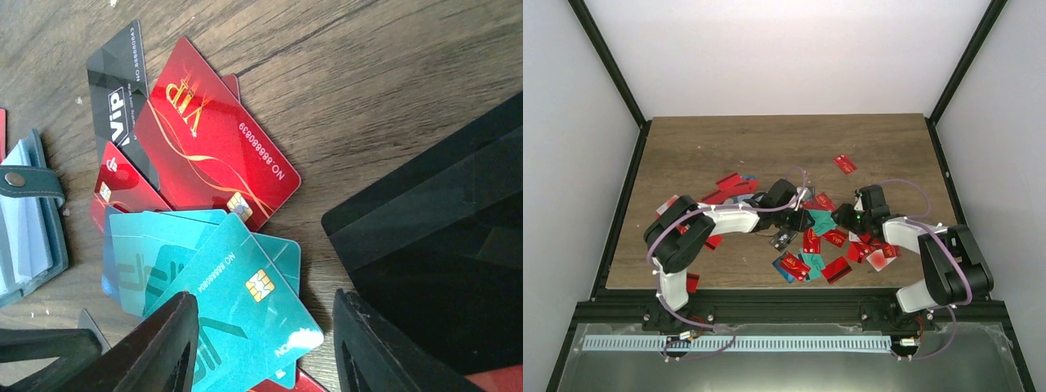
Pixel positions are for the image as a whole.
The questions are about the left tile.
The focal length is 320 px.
Getting the fingertips onto the black VIP card at column 114, row 74 requires moving 0.081 m left, 0.059 m up and 0.108 m forward.
Straight-line range from the fingertips to the card holder at column 24, row 229: 0.215 m.
